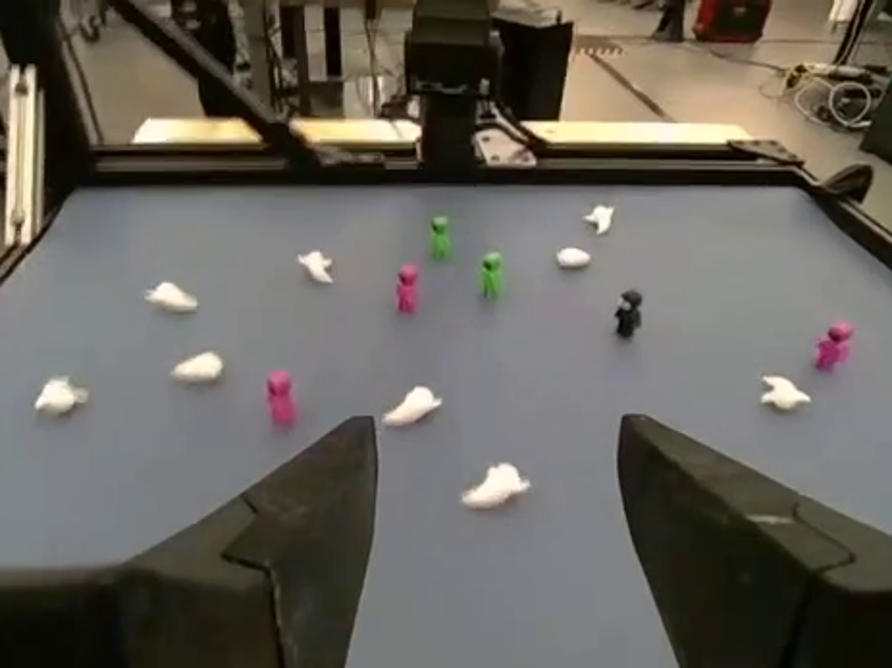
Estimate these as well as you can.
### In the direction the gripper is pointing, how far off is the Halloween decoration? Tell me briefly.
Roughly 0.178 m.

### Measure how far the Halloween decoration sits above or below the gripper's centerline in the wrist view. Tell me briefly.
Around 0.125 m down, I think.

